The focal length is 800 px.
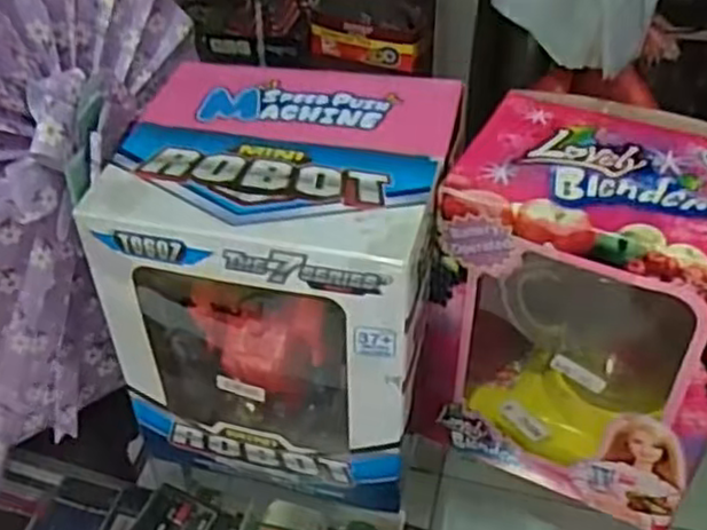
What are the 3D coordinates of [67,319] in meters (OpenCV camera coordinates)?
(-0.127, 0.024, 0.346)

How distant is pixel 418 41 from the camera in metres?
1.046

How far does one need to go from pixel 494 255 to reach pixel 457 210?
0.021 meters

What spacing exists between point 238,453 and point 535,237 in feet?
0.517

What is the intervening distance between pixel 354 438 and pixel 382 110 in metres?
0.132

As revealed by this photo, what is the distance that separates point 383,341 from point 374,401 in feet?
0.107

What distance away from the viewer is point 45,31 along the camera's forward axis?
31.1cm

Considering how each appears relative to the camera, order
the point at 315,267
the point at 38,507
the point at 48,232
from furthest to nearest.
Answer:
the point at 38,507, the point at 48,232, the point at 315,267

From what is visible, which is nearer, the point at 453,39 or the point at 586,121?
the point at 586,121

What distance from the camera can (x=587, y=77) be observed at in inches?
38.09

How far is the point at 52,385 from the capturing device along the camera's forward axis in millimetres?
359

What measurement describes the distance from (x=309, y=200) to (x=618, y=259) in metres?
0.102

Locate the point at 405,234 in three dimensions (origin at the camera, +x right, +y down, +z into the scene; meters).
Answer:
(0.016, -0.010, 0.264)

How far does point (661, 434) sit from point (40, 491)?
450 millimetres

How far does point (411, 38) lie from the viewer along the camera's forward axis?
104.9 cm

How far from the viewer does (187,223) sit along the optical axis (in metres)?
0.269

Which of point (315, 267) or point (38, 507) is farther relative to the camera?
point (38, 507)

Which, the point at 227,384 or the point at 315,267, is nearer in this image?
the point at 315,267

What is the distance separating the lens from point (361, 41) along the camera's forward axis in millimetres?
1063

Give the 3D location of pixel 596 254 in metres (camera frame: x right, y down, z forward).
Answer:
(0.078, -0.003, 0.269)

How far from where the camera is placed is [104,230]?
0.274 meters

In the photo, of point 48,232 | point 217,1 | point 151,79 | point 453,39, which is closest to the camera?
point 48,232

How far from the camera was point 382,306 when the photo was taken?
26.7cm
